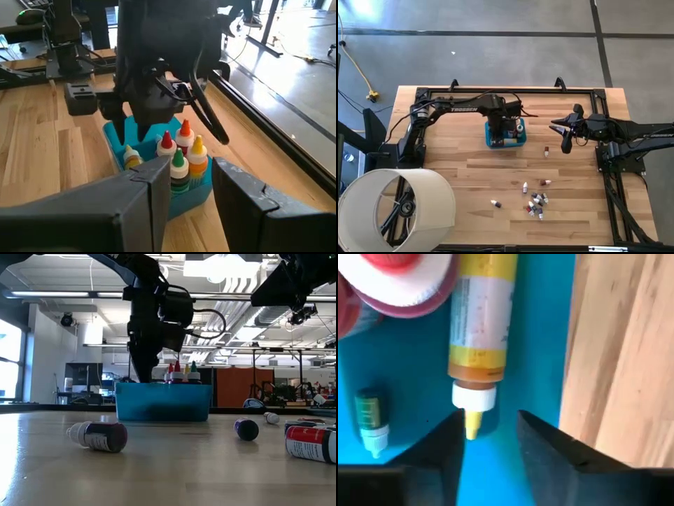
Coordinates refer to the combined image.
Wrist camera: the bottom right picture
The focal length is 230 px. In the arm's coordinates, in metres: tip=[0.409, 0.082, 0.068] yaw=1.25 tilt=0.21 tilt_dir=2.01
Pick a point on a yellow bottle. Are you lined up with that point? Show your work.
Yellow bottle: pixel (478, 327)
Where the gripper would land: (487, 410)
Offset right in the picture ~ -0.006 m
Offset up in the picture ~ 0.044 m
Picture right, in the arm's axes = (cos(yaw), sin(yaw)) = (cos(1.25), sin(1.25)) = (0.315, 0.949)
Picture up, in the arm's axes = (-sin(yaw), cos(yaw)) = (-0.949, 0.315)
Move = offset right * picture right + offset up * picture up = -0.006 * (0.315, 0.949) + 0.044 * (-0.949, 0.315) = (-0.044, 0.008) m
New position = tip + move = (0.409, 0.082) + (-0.044, 0.008) = (0.365, 0.090) m
Length of the move = sqrt((-0.044)**2 + 0.008**2) = 0.045 m
Lined up (within 0.02 m)? 0.045 >= 0.02, so no
